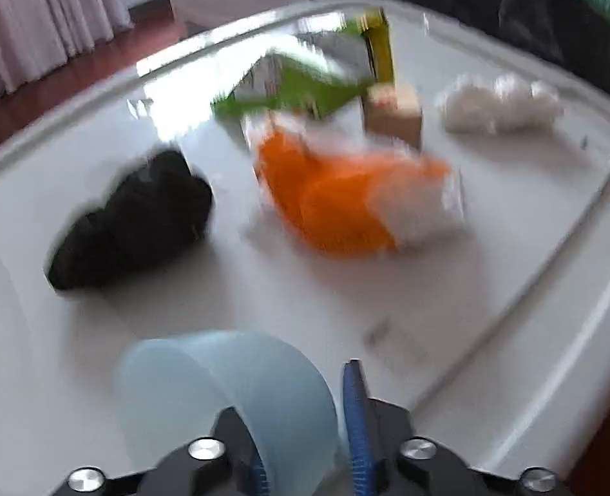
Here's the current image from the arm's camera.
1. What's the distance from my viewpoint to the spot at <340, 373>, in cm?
15.3 centimetres.
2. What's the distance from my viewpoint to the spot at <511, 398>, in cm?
13.5 centimetres.
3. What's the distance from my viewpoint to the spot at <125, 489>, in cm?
6.7 centimetres.
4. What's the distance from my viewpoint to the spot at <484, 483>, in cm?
6.7 centimetres.
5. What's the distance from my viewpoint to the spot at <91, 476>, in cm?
6.2 centimetres.
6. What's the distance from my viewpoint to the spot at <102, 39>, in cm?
157.5 centimetres.
